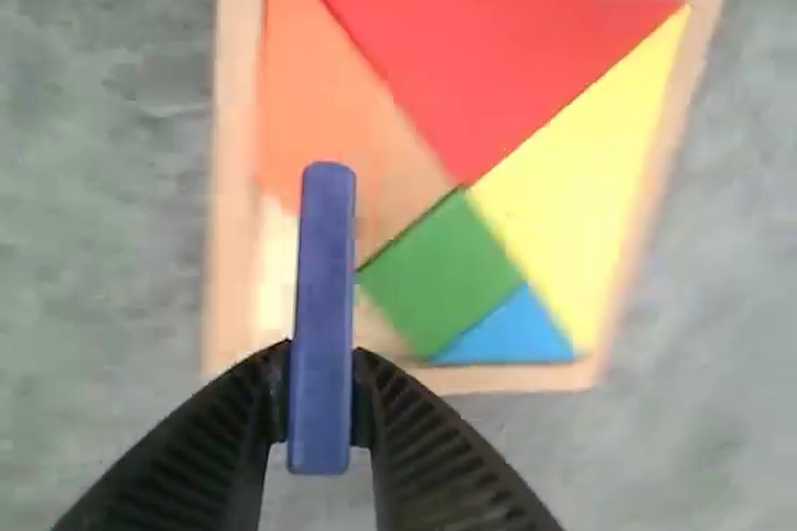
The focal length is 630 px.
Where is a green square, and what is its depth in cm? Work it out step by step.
Pixel: (443, 275)
Edge pixels: (387, 318), (491, 236)
Span in the image = √((491 - 387)² + (318 - 236)²) = 132 px
True span ≈ 3.6 cm
Distance from the camera = focal length × true span / span in the image = 630 × 3.6 / 132 = 17.2 cm
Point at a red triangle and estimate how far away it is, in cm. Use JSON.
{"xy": [481, 52], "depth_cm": 15.3}
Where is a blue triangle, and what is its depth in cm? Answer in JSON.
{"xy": [518, 332], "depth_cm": 18.5}
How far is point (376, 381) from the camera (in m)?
0.115
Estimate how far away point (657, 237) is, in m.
0.197
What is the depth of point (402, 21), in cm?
14.4
